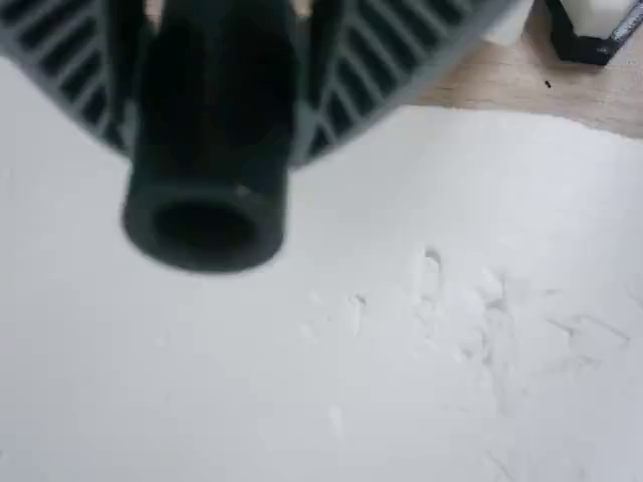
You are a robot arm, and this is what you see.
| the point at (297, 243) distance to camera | 0.236 metres. |
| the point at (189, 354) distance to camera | 0.244 metres. |
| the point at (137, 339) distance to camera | 0.241 metres. |
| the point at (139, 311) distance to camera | 0.238 metres. |
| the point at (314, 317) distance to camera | 0.244 metres. |
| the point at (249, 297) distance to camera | 0.240 metres. |
